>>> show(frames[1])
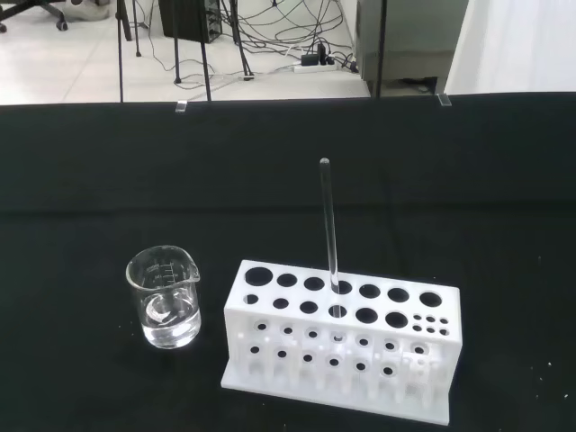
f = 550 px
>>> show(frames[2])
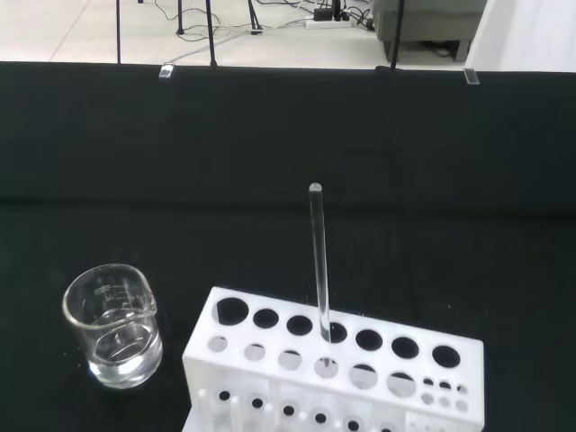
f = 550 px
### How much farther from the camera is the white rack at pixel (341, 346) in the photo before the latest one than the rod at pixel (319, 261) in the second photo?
170 mm.

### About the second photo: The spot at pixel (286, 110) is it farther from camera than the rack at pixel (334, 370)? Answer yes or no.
Yes.

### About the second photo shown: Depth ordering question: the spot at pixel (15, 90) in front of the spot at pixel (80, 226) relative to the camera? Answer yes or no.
No.

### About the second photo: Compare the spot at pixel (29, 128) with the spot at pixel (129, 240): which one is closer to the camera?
The spot at pixel (129, 240).

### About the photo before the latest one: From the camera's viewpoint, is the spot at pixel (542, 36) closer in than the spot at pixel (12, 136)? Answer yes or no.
No.

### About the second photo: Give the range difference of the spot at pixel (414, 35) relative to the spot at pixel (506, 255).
Roughly 1610 mm.

